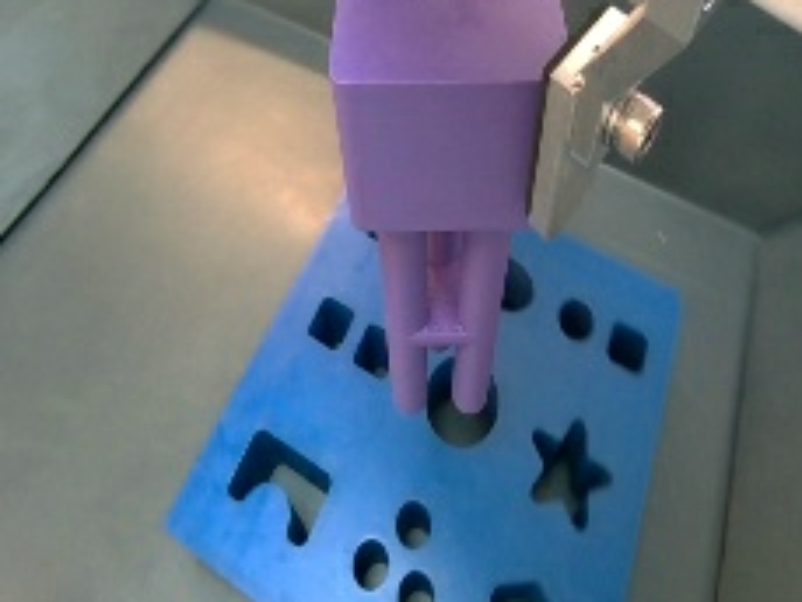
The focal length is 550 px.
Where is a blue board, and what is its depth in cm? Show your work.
Location: (393, 544)
Endpoints: (225, 412), (645, 493)
Span in pixels = √((645 - 225)² + (493 - 412)²) = 428 px
Physical span ≈ 23.7 cm
Distance = focal length · physical span / span in pixels = 550 · 23.7 / 428 = 30.5 cm
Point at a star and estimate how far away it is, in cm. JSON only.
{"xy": [569, 474], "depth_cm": 34.1}
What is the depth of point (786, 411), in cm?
32.1
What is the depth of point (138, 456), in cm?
35.0
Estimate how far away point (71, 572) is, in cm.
32.1
